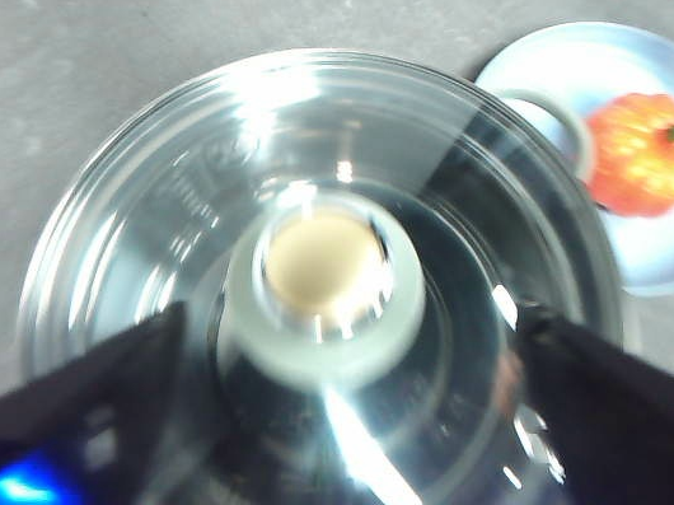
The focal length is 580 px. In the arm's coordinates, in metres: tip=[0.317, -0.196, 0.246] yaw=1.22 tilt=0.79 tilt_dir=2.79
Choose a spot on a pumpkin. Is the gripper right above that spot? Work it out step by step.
Pumpkin: at (651, 154)
Where the gripper would land: (351, 362)
Gap right in the image ≈ 0.180 m
Gap up in the image ≈ 0.138 m
Image right, in the arm's axes = (cos(yaw), sin(yaw)) = (cos(1.22), sin(1.22)) = (0.344, 0.939)
Image up, in the arm's axes = (-sin(yaw), cos(yaw)) = (-0.939, 0.344)
Move = gap right × image right + gap up × image up = 0.180 × (0.344, 0.939) + 0.138 × (-0.939, 0.344) = (-0.068, 0.216) m
Target = tip + move = (0.317, -0.196) + (-0.068, 0.216) = (0.249, 0.020) m
Distance to move = √((-0.068)² + 0.216²) = 0.226 m
Lined up (within 0.02 m)? 0.226 ≥ 0.02, so no
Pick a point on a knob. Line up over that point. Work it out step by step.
Knob: at (321, 293)
Where the gripper would land: (351, 362)
Gap right in the image ≈ -0.010 m
Gap up in the image ≈ 0.018 m
Image right, in the arm's axes = (cos(yaw), sin(yaw)) = (cos(1.22), sin(1.22)) = (0.344, 0.939)
Image up, in the arm's axes = (-sin(yaw), cos(yaw)) = (-0.939, 0.344)
Move = gap right × image right + gap up × image up = -0.010 × (0.344, 0.939) + 0.018 × (-0.939, 0.344) = (-0.020, -0.003) m
Target = tip + move = (0.317, -0.196) + (-0.020, -0.003) = (0.297, -0.199) m
Distance to move = √((-0.020)² + (-0.003)²) = 0.02022 m
Lined up before moving (within 0.02 m)? 0.02022 ≥ 0.02, so no
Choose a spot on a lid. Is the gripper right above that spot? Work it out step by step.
Lid: at (165, 225)
Where the gripper would land: (351, 362)
Gap right in the image ≈ -0.094 m
Gap up in the image ≈ 0.079 m
Image right, in the arm's axes = (cos(yaw), sin(yaw)) = (cos(1.22), sin(1.22)) = (0.344, 0.939)
Image up, in the arm's axes = (-sin(yaw), cos(yaw)) = (-0.939, 0.344)
Move = gap right × image right + gap up × image up = -0.094 × (0.344, 0.939) + 0.079 × (-0.939, 0.344) = (-0.107, -0.061) m
Target = tip + move = (0.317, -0.196) + (-0.107, -0.061) = (0.210, -0.257) m
Distance to move = √((-0.107)² + (-0.061)²) = 0.123 m
Lined up (within 0.02 m)? 0.123 ≥ 0.02, so no
